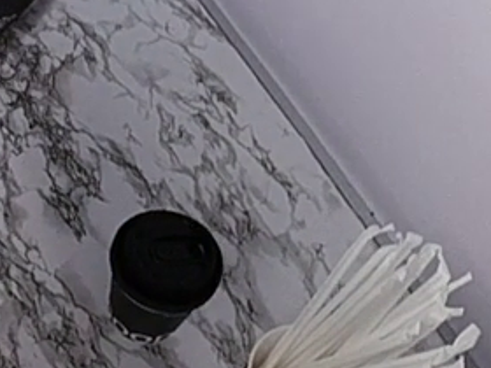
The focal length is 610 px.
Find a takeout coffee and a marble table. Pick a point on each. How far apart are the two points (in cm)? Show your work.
Takeout coffee: at (163, 274), depth ≈ 44.1 cm
Marble table: at (4, 142), depth ≈ 61.6 cm
Difference in the image plane ≈ 21.8 cm
Depth difference = 61.6 - 44.1 = 17.5 cm
Straight-line distance = √(difference in the image plane² + depth difference²) = √(21.8² + 17.5²) = 28.0 cm
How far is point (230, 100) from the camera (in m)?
0.777
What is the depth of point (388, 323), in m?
0.376
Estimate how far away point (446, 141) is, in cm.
62.9
